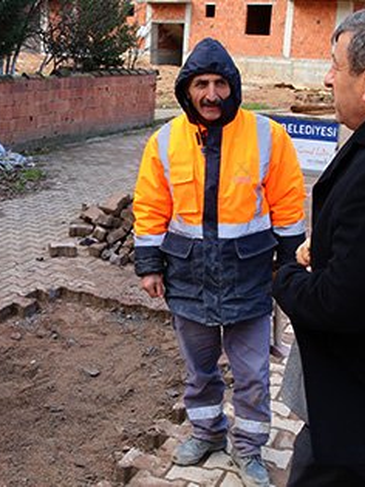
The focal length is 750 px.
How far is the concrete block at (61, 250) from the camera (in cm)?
733.0
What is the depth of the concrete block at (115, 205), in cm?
762.5
